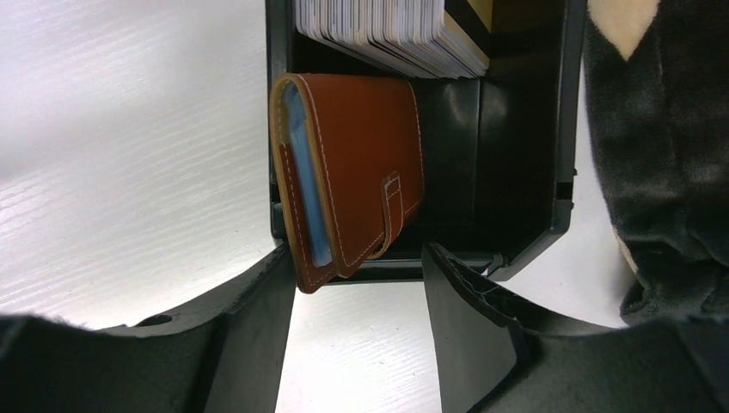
<question>Follow the gripper's pointing line: does it get within 30 millimetres of the wallet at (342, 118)? Reply YES or NO.</question>
<answer>NO.</answer>
<question>How far must the arm move sideways so the gripper is aligned with the black tray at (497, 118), in millimeters? Digits only. Positive means right.</question>
<answer>73</answer>
